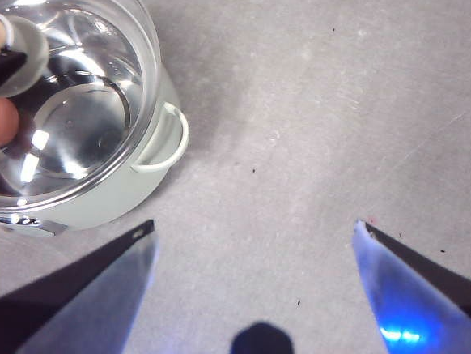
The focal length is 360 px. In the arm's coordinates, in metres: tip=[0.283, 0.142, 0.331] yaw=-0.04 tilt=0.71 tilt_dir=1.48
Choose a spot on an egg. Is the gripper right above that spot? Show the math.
Egg: pixel (3, 123)
Where the gripper would land: (240, 269)
Offset right in the picture ≈ -0.260 m
Offset up in the picture ≈ 0.142 m
Picture right, in the arm's axes = (cos(yaw), sin(yaw)) = (cos(-0.04), sin(-0.04)) = (0.999, -0.040)
Picture up, in the arm's axes = (-sin(yaw), cos(yaw)) = (0.040, 0.999)
Move = offset right × picture right + offset up × picture up = -0.260 × (0.999, -0.040) + 0.142 × (0.040, 0.999) = (-0.254, 0.152) m
Target = tip + move = (0.283, 0.142) + (-0.254, 0.152) = (0.029, 0.294) m
Length of the move = √((-0.254)² + 0.152²) = 0.296 m
Lined up (within 0.02 m)? 0.296 ≥ 0.02, so no
